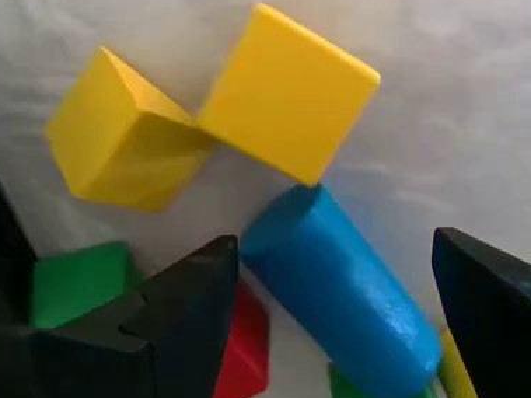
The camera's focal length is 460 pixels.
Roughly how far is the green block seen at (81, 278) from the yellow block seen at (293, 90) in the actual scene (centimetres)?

Around 8.9 cm

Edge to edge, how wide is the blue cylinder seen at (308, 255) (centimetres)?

Around 2.7 cm

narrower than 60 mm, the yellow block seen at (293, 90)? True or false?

True

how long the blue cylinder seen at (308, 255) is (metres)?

Around 0.065 m

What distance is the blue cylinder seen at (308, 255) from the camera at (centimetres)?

Around 11.3 cm

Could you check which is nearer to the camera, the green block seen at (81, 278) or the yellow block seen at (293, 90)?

The yellow block

